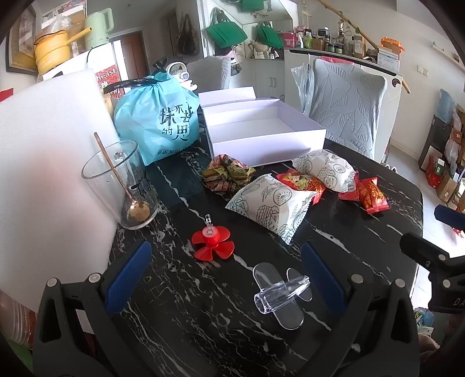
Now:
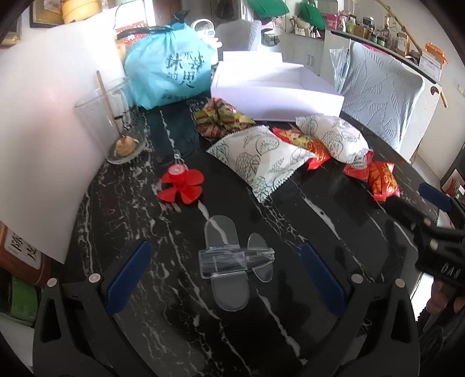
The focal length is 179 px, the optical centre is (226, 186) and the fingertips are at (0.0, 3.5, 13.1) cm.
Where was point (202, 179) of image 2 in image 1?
[229, 233]
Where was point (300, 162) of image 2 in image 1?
[308, 202]
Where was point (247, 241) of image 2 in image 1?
[286, 276]
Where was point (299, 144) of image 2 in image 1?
[301, 185]
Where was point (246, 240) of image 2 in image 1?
[286, 275]
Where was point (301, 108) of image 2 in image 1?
[292, 148]
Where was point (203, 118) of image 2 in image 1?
[213, 176]
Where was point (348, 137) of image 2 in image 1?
[339, 169]
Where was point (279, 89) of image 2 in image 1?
[272, 135]
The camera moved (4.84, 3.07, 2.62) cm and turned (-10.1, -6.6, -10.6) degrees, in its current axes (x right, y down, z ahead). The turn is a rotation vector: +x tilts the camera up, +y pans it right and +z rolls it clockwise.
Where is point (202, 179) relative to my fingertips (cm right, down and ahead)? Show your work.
In image 1: (229, 233)
Lens distortion: small
Without the rotation = (229, 233) rotated by (10.1, 6.6, 10.6) degrees = (244, 202)
Shift in x = 244 - 202 = 42 px
Pixels from centre = 244 - 226 = 18 px
Depth = (focal length * move right - pixels from centre * move ahead) / shift = (179 * 4.84 - 18 * 2.62) / 42 = (866.36 - 47.16) / 42 = 819.2 / 42 = 19.5 cm
Right of the camera = (x - centre x) * depth / focal length = (202 - 226) * 19.5 / 179 = -2.6 cm
Down from the camera = (y - centre y) * depth / focal length = (179 - 186) * 19.5 / 179 = -0.8 cm
Offset = (right, down, depth) - fingertips = (-2.6, -0.8, 19.5) - (0.0, 3.5, 13.1) = (-2.6, -4.3, 6.4) cm
Would the fingertips close on that exact spot? no
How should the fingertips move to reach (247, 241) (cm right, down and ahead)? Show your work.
In image 1: (286, 276)
Lens distortion: too large to triangulate
Depth by eye ≈ 15.2 cm
Right of the camera ≈ 1.8 cm
Down from the camera ≈ 4.9 cm
Offset = (right, down, depth) - fingertips = (1.8, 4.9, 15.2) - (0.0, 3.5, 13.1) = (1.8, 1.4, 2.1) cm
Would the fingertips close on that exact spot? no
